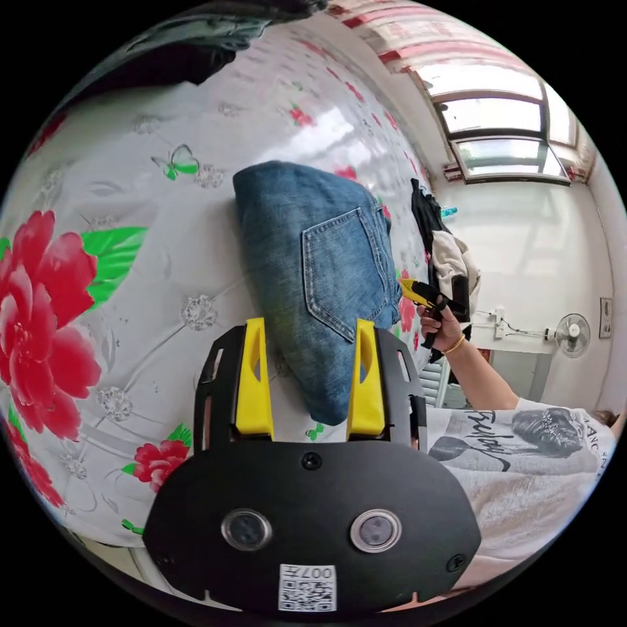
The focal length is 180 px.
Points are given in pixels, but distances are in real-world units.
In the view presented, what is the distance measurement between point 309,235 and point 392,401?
15.2 cm

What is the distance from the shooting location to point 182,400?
0.429ft

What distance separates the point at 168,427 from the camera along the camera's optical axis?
11.7cm

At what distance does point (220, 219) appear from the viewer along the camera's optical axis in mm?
154

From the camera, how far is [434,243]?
2.770 feet

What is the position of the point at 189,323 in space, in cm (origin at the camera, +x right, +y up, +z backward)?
(-11.1, -0.4, -13.9)

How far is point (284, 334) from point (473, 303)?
1.21 meters

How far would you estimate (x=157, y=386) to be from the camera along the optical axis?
0.12 meters

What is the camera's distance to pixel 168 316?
126 mm

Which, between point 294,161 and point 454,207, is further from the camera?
point 454,207

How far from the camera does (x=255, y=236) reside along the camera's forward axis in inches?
5.90

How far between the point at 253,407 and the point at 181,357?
11.4 centimetres

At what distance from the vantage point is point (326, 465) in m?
0.04

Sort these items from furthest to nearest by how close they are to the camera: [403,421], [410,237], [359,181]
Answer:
1. [410,237]
2. [359,181]
3. [403,421]

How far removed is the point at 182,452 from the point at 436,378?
2318 millimetres

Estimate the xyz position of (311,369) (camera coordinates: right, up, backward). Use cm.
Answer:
(-0.4, -4.9, -17.7)

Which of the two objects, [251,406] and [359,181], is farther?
[359,181]

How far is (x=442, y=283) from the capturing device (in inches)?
34.43

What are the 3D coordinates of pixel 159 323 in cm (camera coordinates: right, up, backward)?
(-13.0, -0.4, -12.0)

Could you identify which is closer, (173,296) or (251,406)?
(251,406)

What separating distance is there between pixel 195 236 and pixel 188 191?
0.166ft

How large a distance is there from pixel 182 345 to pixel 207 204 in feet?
0.45

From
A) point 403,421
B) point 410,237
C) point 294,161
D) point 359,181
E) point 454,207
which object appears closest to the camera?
point 403,421
